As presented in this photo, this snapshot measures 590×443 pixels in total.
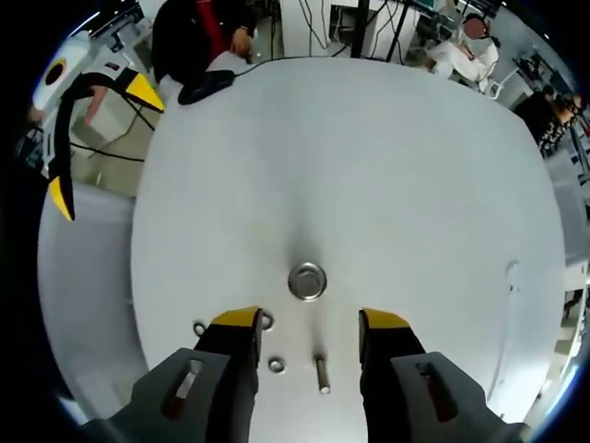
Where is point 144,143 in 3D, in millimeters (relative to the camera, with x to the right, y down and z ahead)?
(-283, -148, 244)

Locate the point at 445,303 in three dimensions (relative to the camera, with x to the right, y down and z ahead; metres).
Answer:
(0.171, 0.092, 0.173)

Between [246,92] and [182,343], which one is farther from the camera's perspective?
[246,92]

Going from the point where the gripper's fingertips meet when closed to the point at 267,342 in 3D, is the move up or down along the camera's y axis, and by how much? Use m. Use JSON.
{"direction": "down", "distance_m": 0.057}

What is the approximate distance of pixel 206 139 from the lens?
232mm

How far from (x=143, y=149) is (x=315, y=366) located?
0.411 m

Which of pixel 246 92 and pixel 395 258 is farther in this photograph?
pixel 246 92

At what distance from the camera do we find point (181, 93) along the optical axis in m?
0.240

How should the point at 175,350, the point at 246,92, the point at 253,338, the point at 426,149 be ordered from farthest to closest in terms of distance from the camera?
the point at 246,92 → the point at 426,149 → the point at 175,350 → the point at 253,338

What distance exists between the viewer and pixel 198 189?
8.42 inches

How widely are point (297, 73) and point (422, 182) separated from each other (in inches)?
10.39

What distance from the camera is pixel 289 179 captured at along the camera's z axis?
0.695 ft

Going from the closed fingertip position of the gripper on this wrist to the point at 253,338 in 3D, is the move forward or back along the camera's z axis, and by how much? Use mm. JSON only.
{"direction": "back", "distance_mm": 51}

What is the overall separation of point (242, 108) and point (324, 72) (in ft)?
0.512

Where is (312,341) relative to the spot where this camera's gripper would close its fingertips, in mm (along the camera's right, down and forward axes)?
(7, 54, 46)

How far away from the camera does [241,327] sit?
3.15 inches

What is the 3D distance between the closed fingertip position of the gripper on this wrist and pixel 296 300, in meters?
0.058

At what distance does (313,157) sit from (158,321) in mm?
283

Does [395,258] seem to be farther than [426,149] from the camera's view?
No

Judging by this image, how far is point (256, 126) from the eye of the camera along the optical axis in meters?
0.232

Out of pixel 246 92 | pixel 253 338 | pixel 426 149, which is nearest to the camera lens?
pixel 253 338

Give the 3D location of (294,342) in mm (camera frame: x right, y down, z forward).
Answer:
(-7, 117, 172)

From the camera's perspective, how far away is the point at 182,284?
0.188 m

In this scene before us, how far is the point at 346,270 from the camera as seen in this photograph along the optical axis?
0.615ft

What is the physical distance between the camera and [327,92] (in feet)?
0.804

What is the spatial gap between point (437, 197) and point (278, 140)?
0.212 m

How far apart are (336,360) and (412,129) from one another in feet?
1.024
